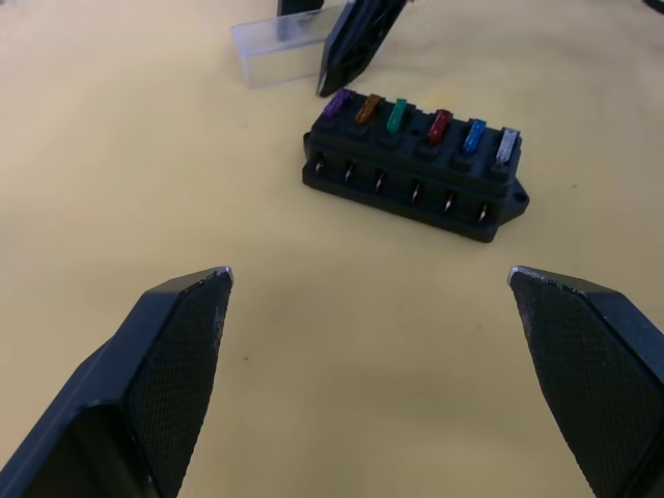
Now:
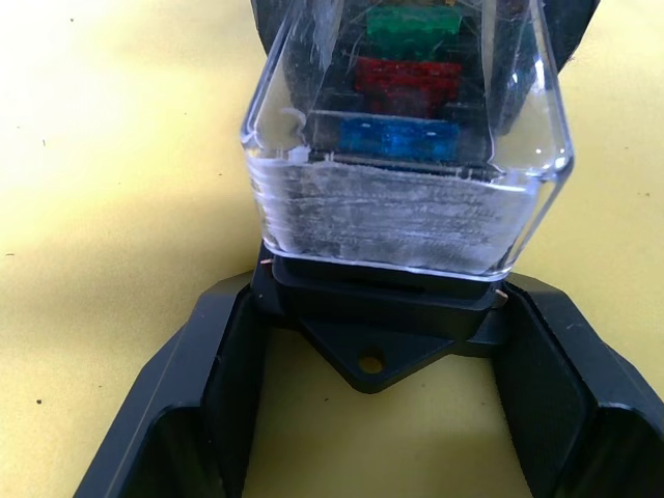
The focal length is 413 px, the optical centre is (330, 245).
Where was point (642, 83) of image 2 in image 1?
[633, 204]
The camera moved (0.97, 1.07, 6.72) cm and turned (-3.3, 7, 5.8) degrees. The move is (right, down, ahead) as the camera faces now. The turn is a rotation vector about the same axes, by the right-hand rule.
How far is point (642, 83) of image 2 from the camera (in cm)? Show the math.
Same point in image 1: (633, 204)
Lens distortion: small
Without the rotation = (633, 204) rotated by (3.3, -7, -5.8) degrees = (557, 158)
Parallax in x = 557 - 642 = -85 px
Pixels from centre = 557 - 330 = 227 px
Depth = (focal length * move right - pixels from centre * move ahead) / parallax = (413 * 0.97 - 227 * 6.72) / (-85) = (400.61 - 1525.44) / (-85) = -1124.83 / (-85) = 13.2 cm
